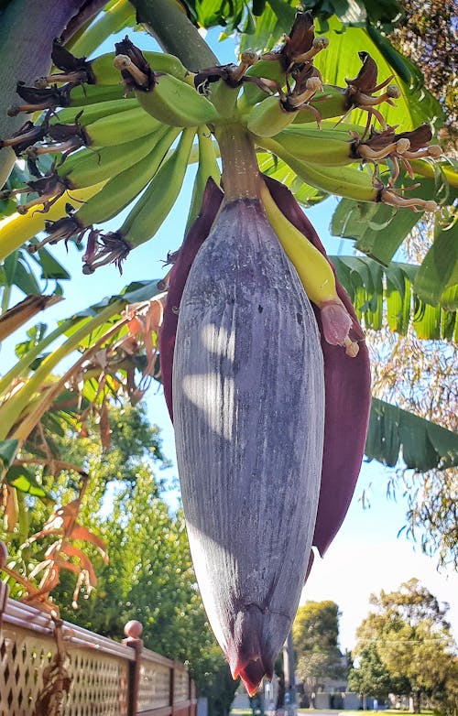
How much length does the brown withered flower seen at (368, 90) have? (Unit: centimetres) No need to be exact. Tell me briefly.
Estimated 4 centimetres.
What's the depth to the green banana seen at (327, 175)? (Unit: centimetres) No need to be exact. Tell me briefly.
About 62 centimetres from the camera.
Determine the physical width of the brown withered flower seen at (368, 90). (Unit: centimetres) No need to be exact. Tell me briefly.
3 centimetres, roughly.
Could you tell me how far apart the yellow banana seen at (311, 276) and the brown withered flower seen at (368, 90) really are? (Unit: centimetres) No need to be exact. Tell me briefly.
About 11 centimetres.
What's the overall length of the yellow banana seen at (311, 276)? (Unit: centimetres) No need to be exact. Tell me briefly.
Around 11 centimetres long.
Give your best guess for how wide the yellow banana seen at (311, 276) is. (Unit: centimetres) No need to be exact. Tell me briefly.
Around 2 centimetres, I'd say.
